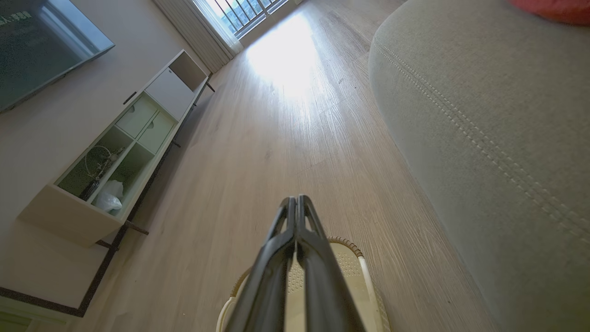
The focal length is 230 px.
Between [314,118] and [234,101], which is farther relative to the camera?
[234,101]

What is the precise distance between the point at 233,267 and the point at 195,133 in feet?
4.96

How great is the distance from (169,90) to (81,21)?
0.82m

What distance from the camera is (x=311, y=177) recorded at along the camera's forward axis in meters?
0.79

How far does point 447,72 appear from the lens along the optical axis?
0.24 m

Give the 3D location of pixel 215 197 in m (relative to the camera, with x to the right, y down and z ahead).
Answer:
(-0.374, 0.148, 1.089)

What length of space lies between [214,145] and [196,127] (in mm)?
673

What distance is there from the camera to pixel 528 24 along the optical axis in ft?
0.64

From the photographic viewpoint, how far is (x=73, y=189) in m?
1.17

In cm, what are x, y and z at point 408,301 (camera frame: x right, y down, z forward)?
(21.2, 25.1, 42.2)

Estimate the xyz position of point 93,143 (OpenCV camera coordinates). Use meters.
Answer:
(-1.062, -0.119, 1.186)

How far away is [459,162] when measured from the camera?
8.26 inches

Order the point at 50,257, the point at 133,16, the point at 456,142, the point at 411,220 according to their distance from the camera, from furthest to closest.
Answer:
1. the point at 133,16
2. the point at 50,257
3. the point at 411,220
4. the point at 456,142

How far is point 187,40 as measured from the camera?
3.06m

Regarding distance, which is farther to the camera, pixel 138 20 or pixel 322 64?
pixel 138 20

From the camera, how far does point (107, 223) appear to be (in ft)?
3.65

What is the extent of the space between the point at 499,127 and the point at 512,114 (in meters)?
0.01

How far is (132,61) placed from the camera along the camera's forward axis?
2.07 m

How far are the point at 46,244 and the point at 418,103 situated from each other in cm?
171.1

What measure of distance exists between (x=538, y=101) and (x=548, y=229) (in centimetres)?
9.2

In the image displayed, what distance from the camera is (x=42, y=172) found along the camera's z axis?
3.863 ft

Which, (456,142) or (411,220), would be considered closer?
(456,142)

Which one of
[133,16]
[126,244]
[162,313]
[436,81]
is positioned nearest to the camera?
[436,81]
